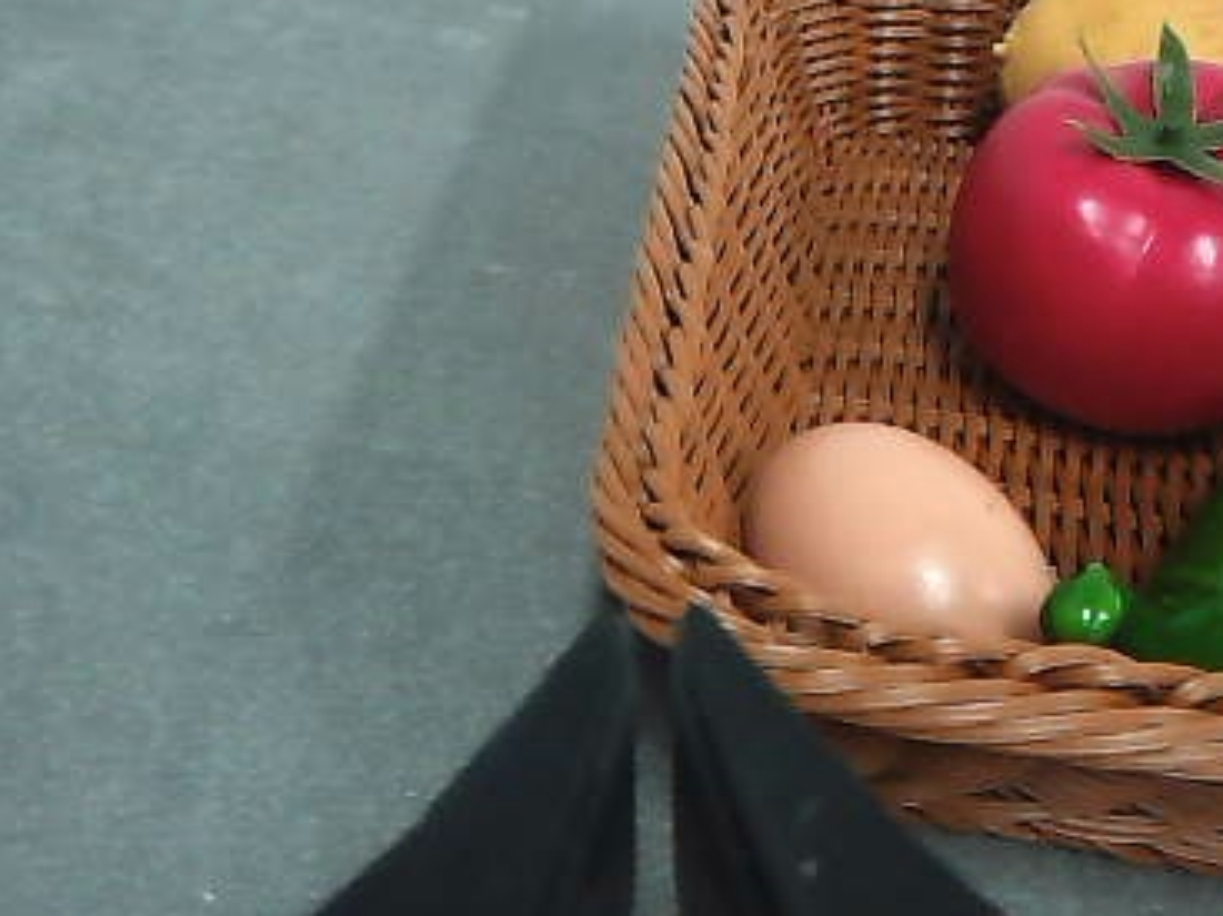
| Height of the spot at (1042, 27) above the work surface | 5.8 centimetres |
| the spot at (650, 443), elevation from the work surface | 5.8 centimetres |
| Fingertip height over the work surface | 11.4 centimetres |
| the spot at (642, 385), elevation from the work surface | 5.7 centimetres |
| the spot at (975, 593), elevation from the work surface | 3.9 centimetres |
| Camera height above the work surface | 20.6 centimetres |
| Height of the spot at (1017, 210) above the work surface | 6.0 centimetres |
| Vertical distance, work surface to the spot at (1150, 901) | 0.0 centimetres |
